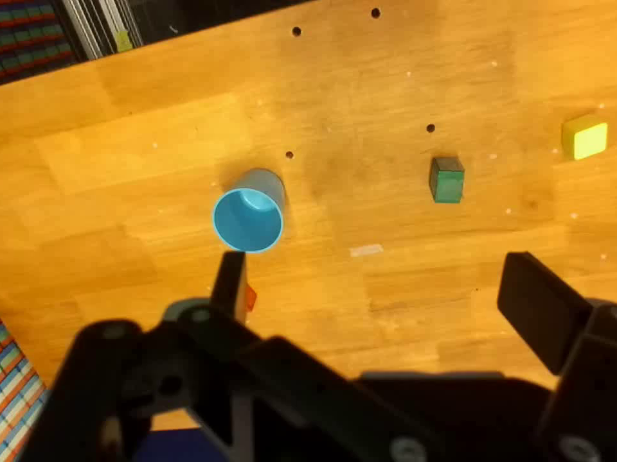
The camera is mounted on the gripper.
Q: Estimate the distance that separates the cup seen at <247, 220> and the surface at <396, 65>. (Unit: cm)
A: 25.2
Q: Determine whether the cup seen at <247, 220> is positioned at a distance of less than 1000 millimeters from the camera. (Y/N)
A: Y
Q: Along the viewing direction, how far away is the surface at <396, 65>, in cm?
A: 51.5
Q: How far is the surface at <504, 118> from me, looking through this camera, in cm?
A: 52.9
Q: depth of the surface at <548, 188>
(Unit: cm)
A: 56.3
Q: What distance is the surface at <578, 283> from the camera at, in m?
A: 0.623
